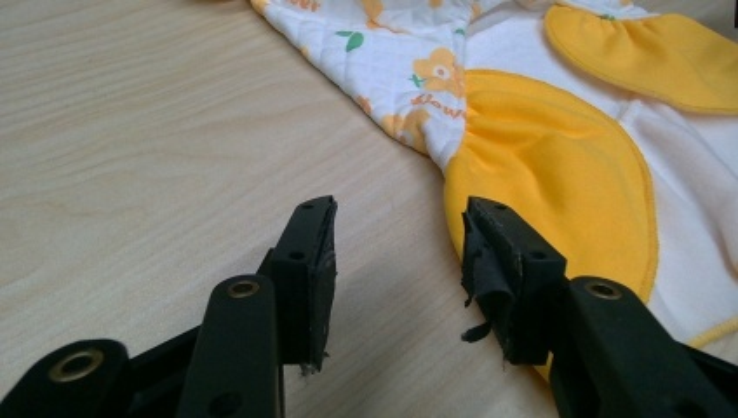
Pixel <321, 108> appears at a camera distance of 161 mm.
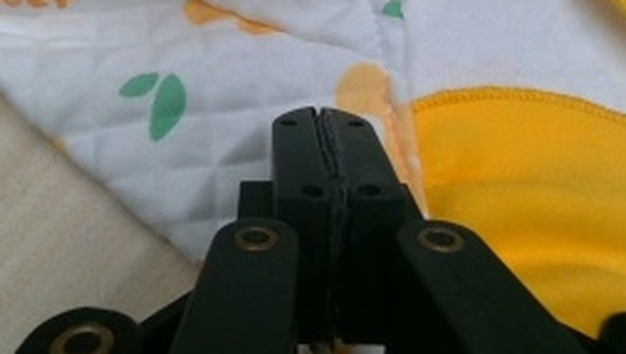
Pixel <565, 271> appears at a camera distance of 95 mm.
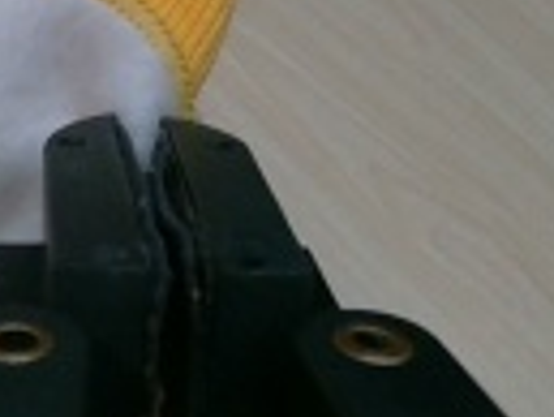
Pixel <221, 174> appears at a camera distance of 89 mm.
